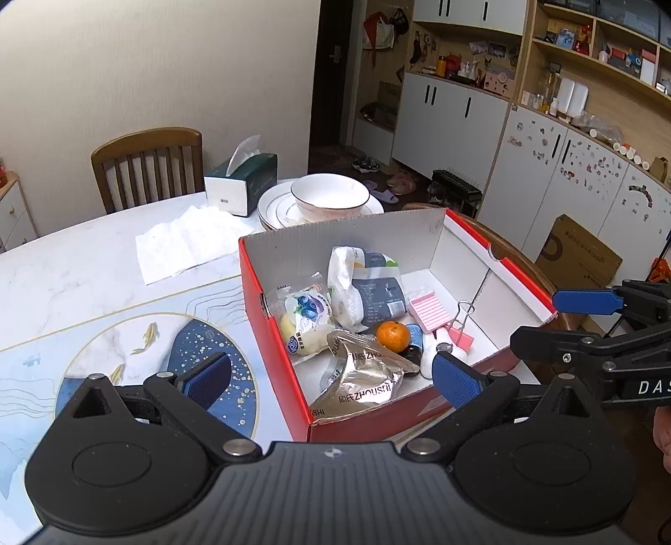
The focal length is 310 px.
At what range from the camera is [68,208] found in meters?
0.913

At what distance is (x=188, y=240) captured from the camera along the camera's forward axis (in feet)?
1.550

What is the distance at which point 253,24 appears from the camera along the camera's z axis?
86.9cm

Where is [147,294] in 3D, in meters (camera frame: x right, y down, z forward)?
(-0.254, 0.020, 0.379)

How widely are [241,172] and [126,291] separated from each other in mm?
278

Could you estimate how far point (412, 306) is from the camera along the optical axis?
1.173 feet

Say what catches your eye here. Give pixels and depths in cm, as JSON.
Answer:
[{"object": "loose paper sheet", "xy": [184, 243], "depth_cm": 46.3}, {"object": "small dark bottle", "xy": [412, 342], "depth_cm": 32.9}, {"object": "green tissue box", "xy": [241, 182], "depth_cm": 49.5}, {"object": "blueberry snack bag", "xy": [306, 319], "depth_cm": 31.3}, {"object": "white bowl", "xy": [329, 195], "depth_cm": 48.5}, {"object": "silver foil packet", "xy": [362, 380], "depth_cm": 26.0}]

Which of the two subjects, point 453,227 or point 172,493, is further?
point 453,227

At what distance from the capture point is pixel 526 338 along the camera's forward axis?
0.152 metres

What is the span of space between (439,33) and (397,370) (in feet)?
9.198

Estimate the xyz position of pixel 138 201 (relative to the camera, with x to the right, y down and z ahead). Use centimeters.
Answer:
(-78.8, -32.0, 107.3)

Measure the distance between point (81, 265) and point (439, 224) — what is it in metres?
0.575

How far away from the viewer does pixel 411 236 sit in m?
0.411

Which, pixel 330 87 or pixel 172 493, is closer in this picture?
pixel 172 493

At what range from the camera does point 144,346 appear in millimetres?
316

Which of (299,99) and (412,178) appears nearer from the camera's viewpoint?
(299,99)

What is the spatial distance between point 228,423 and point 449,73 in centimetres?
266.4

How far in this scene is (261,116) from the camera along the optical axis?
1.151 meters
